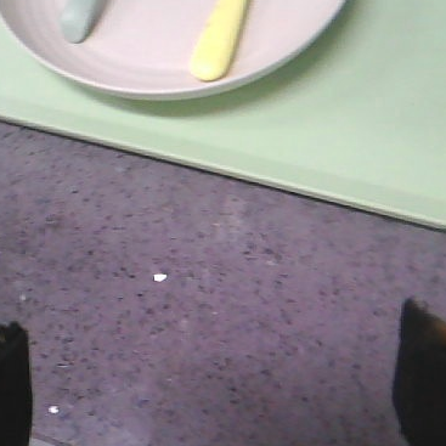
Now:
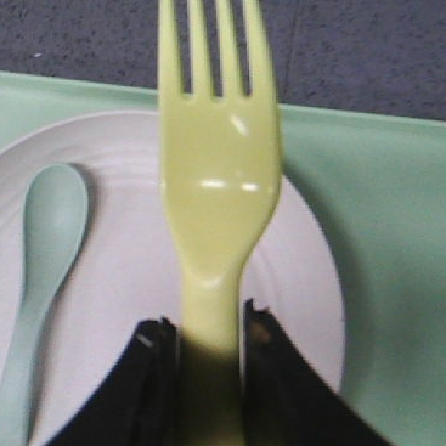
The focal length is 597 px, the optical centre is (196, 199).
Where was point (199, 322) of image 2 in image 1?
moved
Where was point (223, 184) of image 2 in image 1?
out of view
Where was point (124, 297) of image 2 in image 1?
out of view
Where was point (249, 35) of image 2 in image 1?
out of view
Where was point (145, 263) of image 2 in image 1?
out of view
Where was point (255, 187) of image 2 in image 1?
out of view
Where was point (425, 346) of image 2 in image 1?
[430, 2]
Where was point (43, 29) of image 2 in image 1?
out of view
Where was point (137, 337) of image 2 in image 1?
on the gripper
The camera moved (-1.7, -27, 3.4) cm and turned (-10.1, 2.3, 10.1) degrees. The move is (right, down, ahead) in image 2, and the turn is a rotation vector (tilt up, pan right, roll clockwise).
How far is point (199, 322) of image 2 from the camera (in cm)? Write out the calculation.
In image 1: it moved, so can't triangulate
Depth ≈ 11.1 cm
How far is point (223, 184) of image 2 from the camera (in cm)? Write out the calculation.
In image 1: out of view, so can't triangulate
Depth ≈ 11.4 cm
